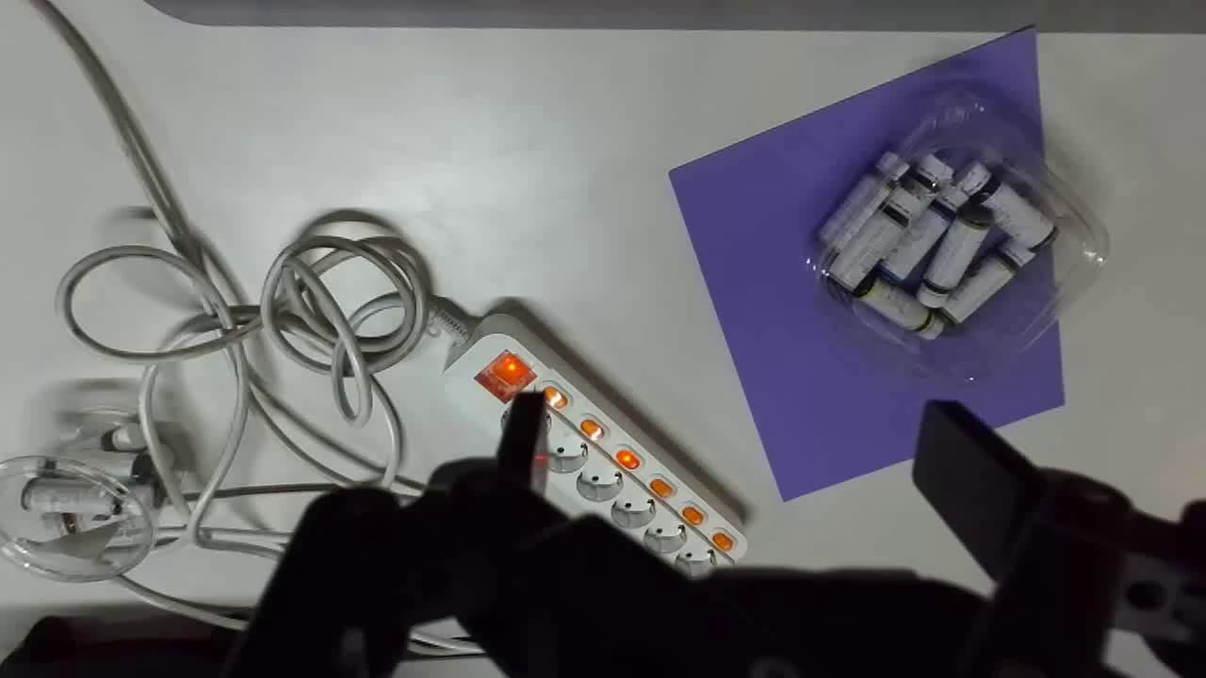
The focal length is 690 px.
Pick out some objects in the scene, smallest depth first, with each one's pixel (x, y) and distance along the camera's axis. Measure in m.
- small white vial: [965, 235]; 0.473 m
- small white vial: [1016, 216]; 0.473 m
- small white vial: [926, 231]; 0.479 m
- small white vial: [881, 233]; 0.479 m
- small white vial: [871, 191]; 0.481 m
- clear plastic container: [962, 126]; 0.484 m
- small white vial: [1000, 266]; 0.489 m
- small white vial: [892, 302]; 0.502 m
- small white vial: [42, 495]; 0.505 m
- white power cable: [299, 314]; 0.506 m
- small white vial: [124, 467]; 0.524 m
- clear plastic container: [62, 519]; 0.530 m
- small white vial: [127, 437]; 0.544 m
- white power strip: [601, 463]; 0.565 m
- purple paper sheet: [824, 415]; 0.598 m

